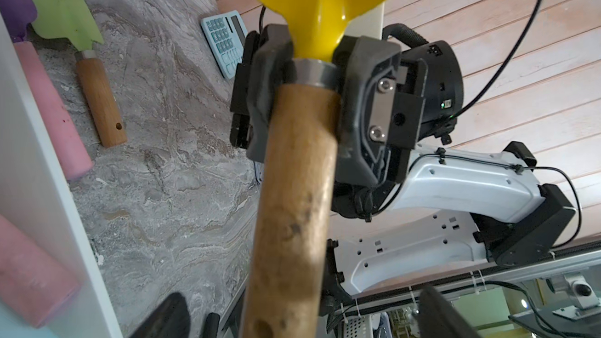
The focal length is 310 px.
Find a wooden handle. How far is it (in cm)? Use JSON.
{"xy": [282, 299], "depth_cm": 8.0}
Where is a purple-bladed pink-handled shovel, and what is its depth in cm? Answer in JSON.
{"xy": [15, 4], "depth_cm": 23.7}
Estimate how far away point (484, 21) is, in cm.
67.4
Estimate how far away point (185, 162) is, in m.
0.42
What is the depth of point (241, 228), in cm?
50.3
